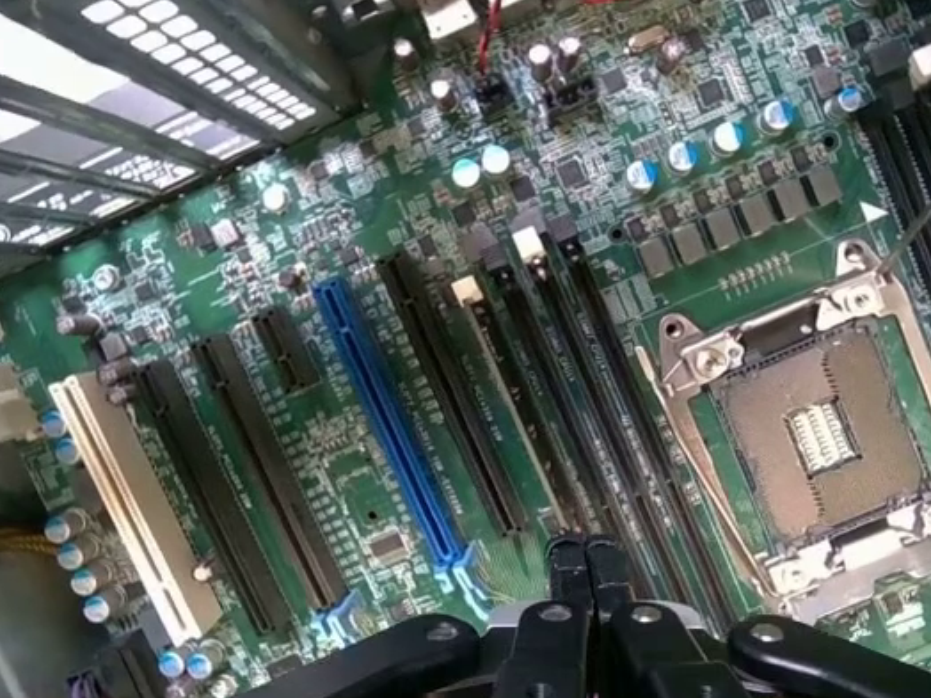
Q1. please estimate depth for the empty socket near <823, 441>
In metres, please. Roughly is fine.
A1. 0.21

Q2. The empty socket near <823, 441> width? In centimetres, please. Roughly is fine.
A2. 5

